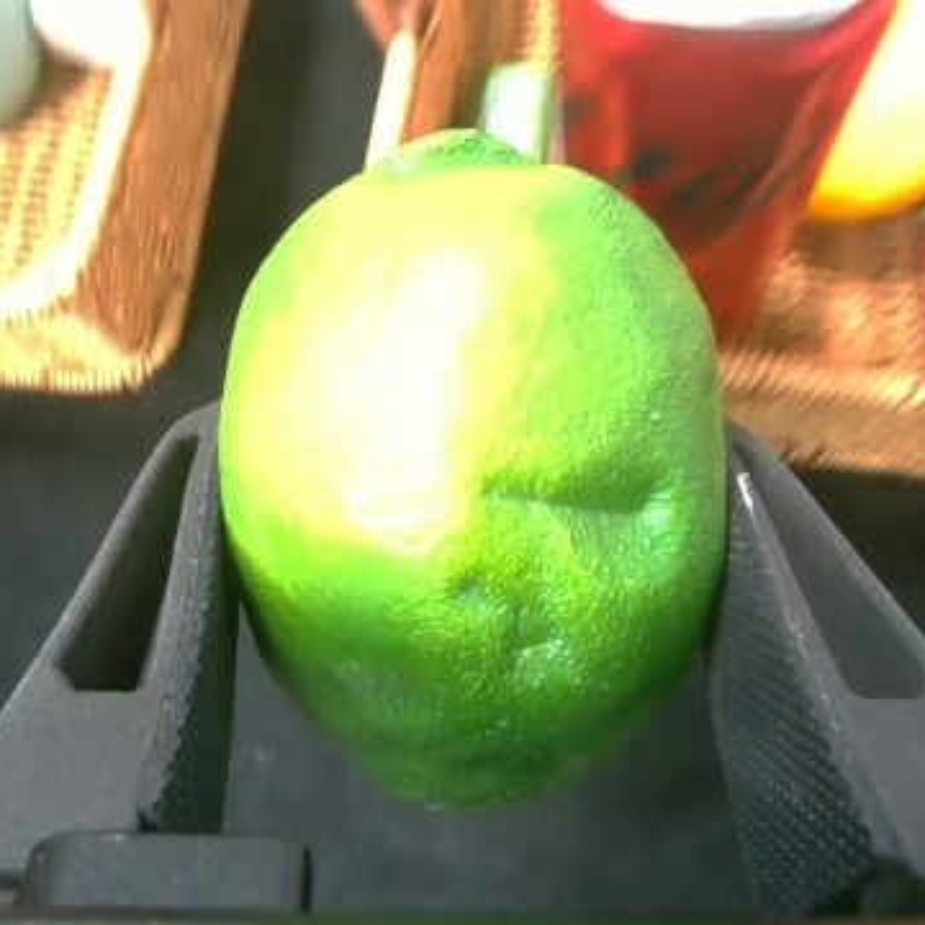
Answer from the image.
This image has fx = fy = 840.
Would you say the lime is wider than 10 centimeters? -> no
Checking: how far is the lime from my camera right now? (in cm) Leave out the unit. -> 8.6
